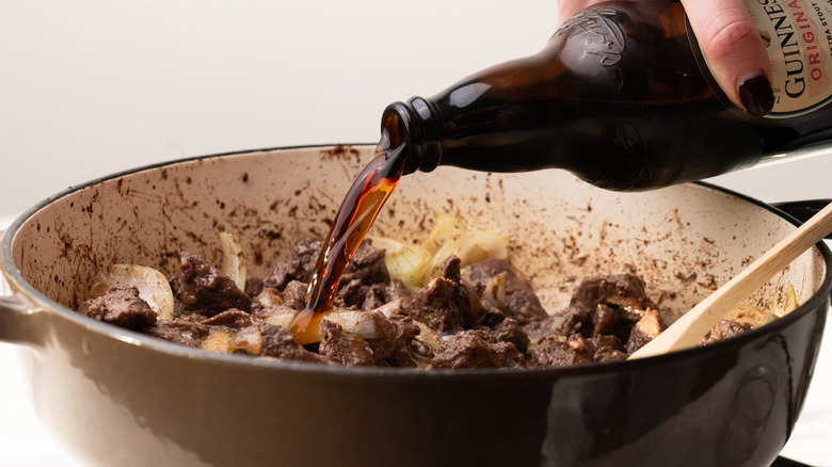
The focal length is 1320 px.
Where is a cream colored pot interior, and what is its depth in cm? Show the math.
Location: (499, 204)
Edges: (32, 216), (819, 255)
Size in the image = √((819 − 32)² + (255 − 216)²) = 788 px
Actual size ≈ 33.3 cm
Depth = focal length × actual size / size in the image = 1320 × 33.3 / 788 = 55.8 cm
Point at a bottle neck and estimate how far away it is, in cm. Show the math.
Location: (413, 133)
Edges: (401, 102), (428, 171)
Size in the image = √((428 − 401)² + (171 − 102)²) = 74 px
Actual size ≈ 2.5 cm
Depth = focal length × actual size / size in the image = 1320 × 2.5 / 74 = 44.6 cm
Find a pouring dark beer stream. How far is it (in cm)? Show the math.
Location: (351, 231)
Edges: (298, 340), (398, 127)
Size in the image = √((398 − 298)² + (340 − 127)²) = 235 px
Actual size ≈ 8.5 cm
Depth = focal length × actual size / size in the image = 1320 × 8.5 / 235 = 47.7 cm
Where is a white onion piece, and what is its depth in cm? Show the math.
Location: (142, 283)
Edges: (100, 272), (173, 299)
Size in the image = √((173 − 100)² + (299 − 272)²) = 78 px
Actual size ≈ 3.0 cm
Depth = focal length × actual size / size in the image = 1320 × 3.0 / 78 = 50.8 cm
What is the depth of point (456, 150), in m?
0.46
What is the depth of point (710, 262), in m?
0.53
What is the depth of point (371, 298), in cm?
53.0
